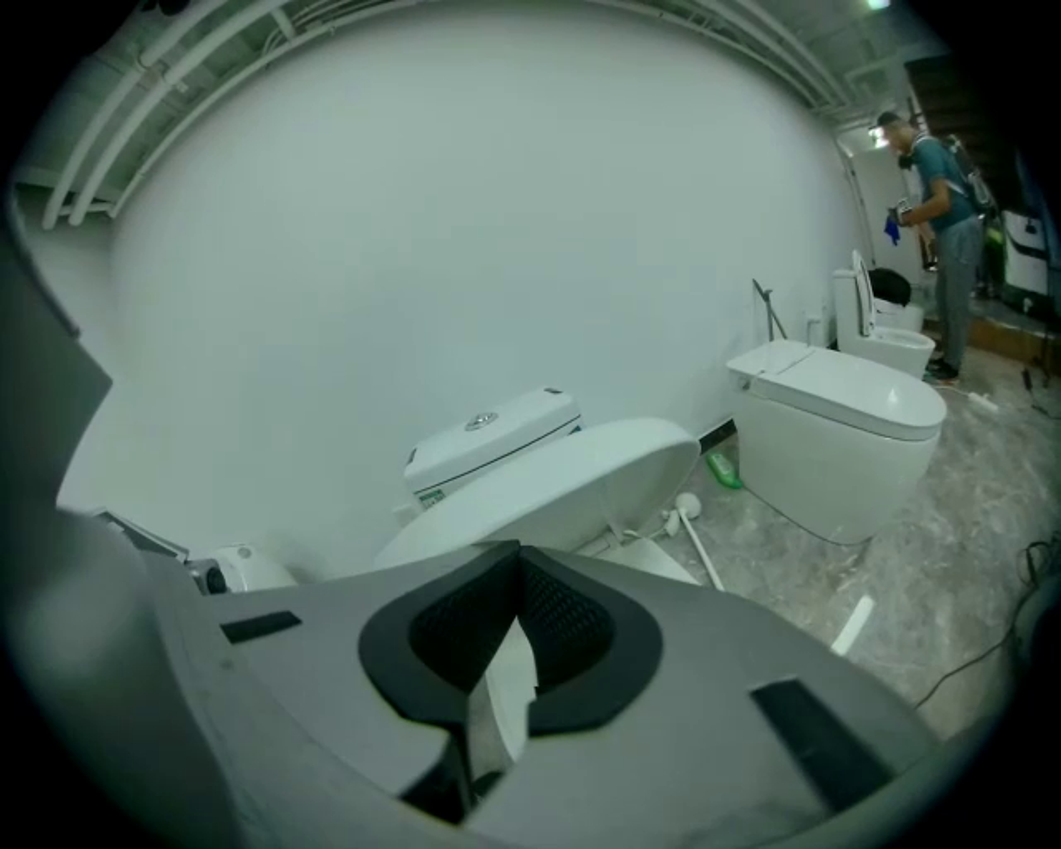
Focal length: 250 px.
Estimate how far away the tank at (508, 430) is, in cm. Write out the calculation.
Physical size ≈ 32.5 cm
Opposite edges: (406, 484), (572, 398)
Apparent size = √((572 − 406)² + (484 − 398)²) = 187 px
Distance from the camera = focal length × physical size / apparent size = 250 × 32.5 / 187 = 43.4 cm
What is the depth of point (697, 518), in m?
0.789
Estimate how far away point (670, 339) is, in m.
0.861
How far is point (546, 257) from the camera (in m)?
0.700
